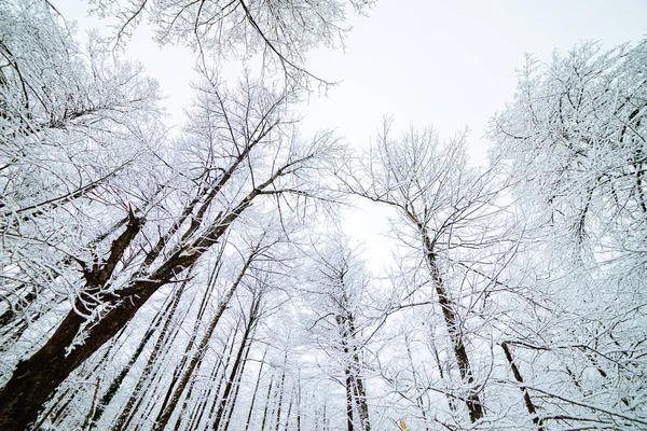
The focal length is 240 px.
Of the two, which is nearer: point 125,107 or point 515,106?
point 515,106

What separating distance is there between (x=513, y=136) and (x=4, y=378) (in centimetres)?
869

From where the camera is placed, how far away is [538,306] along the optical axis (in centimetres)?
256

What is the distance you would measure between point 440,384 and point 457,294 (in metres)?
0.81

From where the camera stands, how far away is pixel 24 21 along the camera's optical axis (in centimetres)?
414

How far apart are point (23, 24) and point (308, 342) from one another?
935 cm

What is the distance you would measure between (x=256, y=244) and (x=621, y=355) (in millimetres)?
7508

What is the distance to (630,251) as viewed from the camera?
7.09 ft

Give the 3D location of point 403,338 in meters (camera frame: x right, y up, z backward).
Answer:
(0.85, -1.30, -2.52)

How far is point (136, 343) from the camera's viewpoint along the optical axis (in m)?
10.9

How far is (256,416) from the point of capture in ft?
68.9

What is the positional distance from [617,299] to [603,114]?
6.31 ft

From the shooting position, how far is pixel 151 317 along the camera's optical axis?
9.18m

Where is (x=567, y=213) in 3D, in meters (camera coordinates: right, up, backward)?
(3.38, 0.02, -3.31)

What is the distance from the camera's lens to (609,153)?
2.20m

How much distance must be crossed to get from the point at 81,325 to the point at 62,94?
5.56 metres

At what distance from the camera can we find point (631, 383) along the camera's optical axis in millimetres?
1847

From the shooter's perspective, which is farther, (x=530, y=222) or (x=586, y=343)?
(x=530, y=222)

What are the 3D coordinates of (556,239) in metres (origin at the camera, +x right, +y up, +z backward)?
(3.12, -0.32, -3.19)

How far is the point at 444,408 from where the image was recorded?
2045mm

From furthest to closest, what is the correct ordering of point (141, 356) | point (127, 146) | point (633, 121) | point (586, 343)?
1. point (141, 356)
2. point (127, 146)
3. point (633, 121)
4. point (586, 343)

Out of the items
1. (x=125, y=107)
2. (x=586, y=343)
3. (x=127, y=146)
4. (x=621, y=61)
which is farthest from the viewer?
(x=125, y=107)

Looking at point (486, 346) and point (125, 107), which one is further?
point (125, 107)
